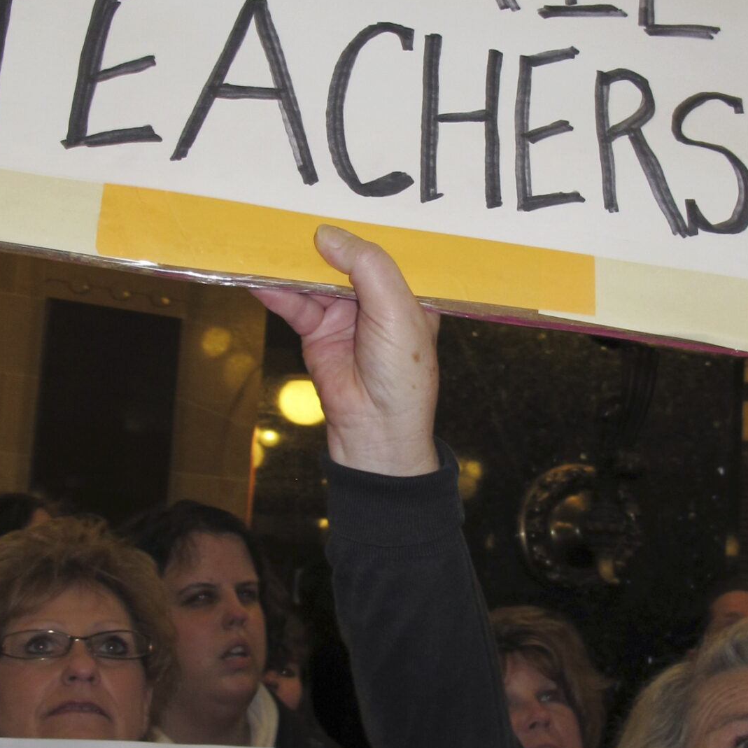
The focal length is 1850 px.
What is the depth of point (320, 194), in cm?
112.1
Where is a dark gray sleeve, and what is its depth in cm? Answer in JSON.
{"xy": [441, 744], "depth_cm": 115.1}
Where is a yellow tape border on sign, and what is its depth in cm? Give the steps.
Position in the image: (297, 254)
Opposite edges: (96, 221), (595, 286)
Apparent size = sqrt((595 - 96)^2 + (286 - 221)^2) = 503 px
Actual size ≈ 30.1 cm
Distance = focal length * actual size / apparent size = 1850 * 30.1 / 503 = 110.7 cm
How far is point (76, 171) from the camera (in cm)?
109.3
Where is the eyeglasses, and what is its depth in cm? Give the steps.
Position in the image: (64, 644)
Opposite edges: (0, 644), (150, 648)
Apparent size = sqrt((150 - 0)^2 + (648 - 644)^2) = 150 px
Actual size ≈ 13.7 cm
Distance = focal length * actual size / apparent size = 1850 * 13.7 / 150 = 169.0 cm
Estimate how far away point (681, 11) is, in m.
1.235
